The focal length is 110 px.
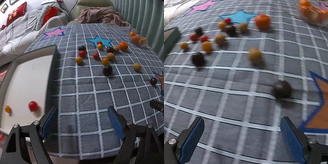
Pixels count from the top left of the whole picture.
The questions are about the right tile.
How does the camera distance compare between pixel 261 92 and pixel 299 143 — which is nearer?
pixel 299 143

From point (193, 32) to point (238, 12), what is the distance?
159 mm

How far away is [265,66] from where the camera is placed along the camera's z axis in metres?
0.181

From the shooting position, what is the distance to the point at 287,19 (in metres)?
0.267

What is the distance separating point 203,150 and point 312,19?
1.254 ft

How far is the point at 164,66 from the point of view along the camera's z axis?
0.223m

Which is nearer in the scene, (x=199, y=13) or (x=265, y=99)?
(x=265, y=99)

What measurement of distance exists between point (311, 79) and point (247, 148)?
14.1 centimetres

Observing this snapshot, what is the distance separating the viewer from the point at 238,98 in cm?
15.7

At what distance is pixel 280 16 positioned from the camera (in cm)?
27.8

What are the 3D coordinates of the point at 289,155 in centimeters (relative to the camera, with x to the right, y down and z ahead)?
(5.3, 8.6, 10.6)

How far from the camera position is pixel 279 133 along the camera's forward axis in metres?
0.123

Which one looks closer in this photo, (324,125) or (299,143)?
(299,143)

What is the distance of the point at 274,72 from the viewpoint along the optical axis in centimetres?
17.2

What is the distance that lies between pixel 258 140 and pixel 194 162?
0.305ft

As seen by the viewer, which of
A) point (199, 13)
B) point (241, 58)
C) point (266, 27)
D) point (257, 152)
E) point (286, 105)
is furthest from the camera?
point (199, 13)

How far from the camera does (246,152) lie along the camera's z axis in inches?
4.53

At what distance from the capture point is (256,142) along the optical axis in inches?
4.73

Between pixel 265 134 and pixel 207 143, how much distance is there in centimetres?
7.8

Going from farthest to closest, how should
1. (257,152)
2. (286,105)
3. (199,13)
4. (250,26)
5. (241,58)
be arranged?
1. (199,13)
2. (250,26)
3. (241,58)
4. (286,105)
5. (257,152)

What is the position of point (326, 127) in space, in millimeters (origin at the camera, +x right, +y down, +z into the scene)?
(113, 60, 115)

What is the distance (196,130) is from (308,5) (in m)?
0.401

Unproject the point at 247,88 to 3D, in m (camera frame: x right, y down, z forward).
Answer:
(0.002, 0.010, 0.163)
